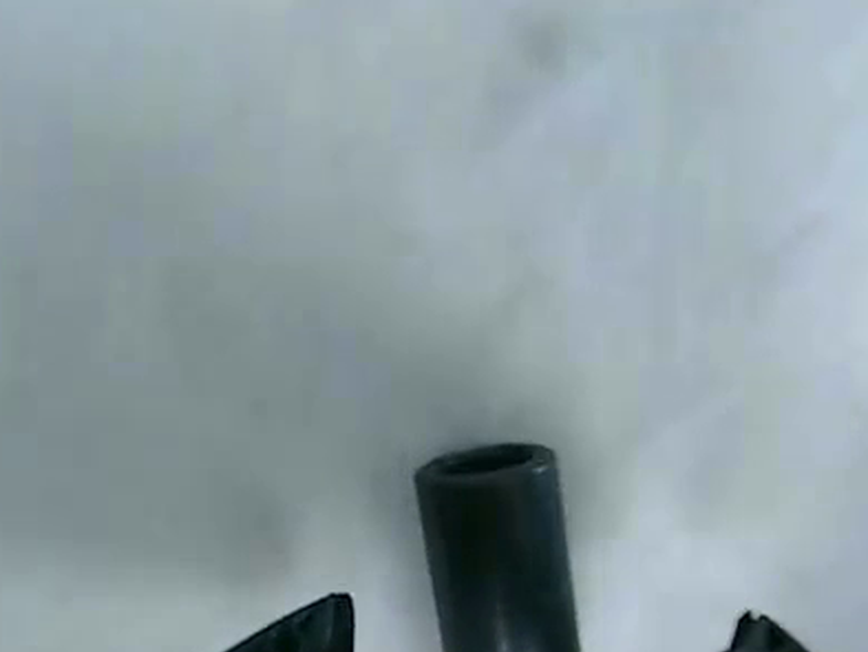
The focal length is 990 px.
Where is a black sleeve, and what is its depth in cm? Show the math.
Location: (500, 589)
Endpoints: (436, 602), (571, 583)
Apparent span = sqrt((571 - 436)^2 + (602 - 583)^2) = 136 px
Physical span: about 1.8 cm
Depth = focal length * physical span / apparent span = 990 * 1.8 / 136 = 13.1 cm
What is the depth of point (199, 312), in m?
0.125
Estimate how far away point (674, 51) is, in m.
0.129
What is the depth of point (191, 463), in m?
0.129
